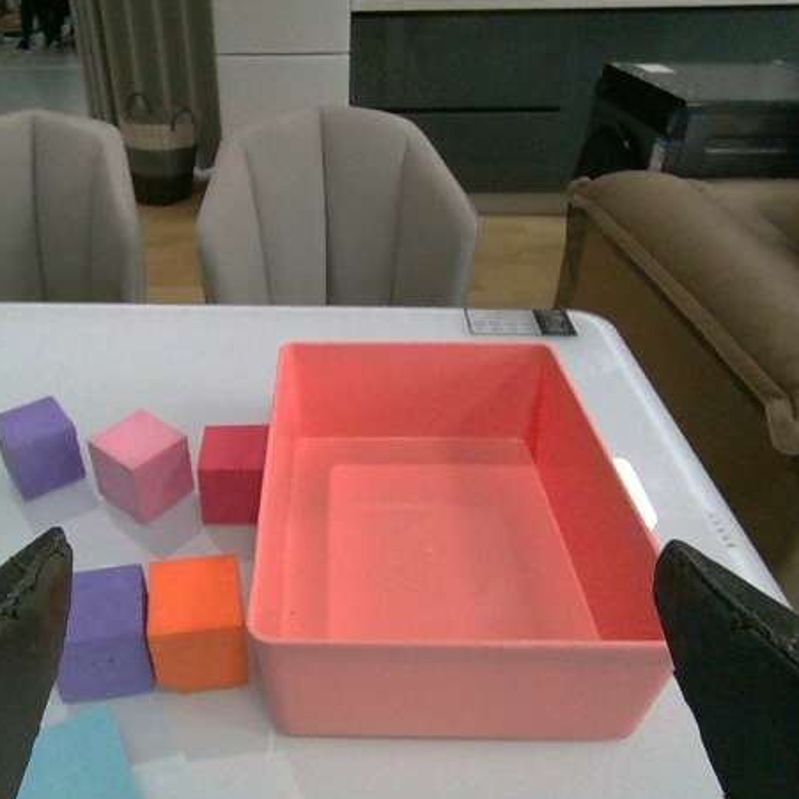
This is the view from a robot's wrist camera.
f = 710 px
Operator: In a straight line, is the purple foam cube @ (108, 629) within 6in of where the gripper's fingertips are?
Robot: No
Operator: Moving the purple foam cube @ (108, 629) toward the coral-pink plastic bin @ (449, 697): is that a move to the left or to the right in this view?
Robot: Right
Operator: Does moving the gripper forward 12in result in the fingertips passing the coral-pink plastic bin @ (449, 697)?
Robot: Yes
